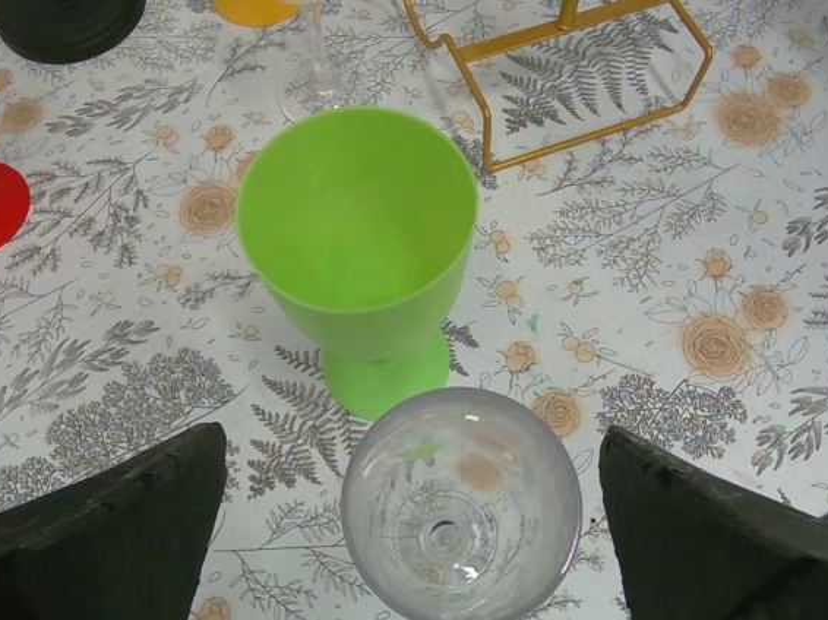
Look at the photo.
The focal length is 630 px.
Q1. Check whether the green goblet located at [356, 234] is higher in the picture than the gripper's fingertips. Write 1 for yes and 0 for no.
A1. 1.

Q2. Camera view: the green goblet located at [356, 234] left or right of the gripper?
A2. Left.

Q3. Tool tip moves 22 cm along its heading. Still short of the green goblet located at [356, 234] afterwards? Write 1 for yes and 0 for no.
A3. 0

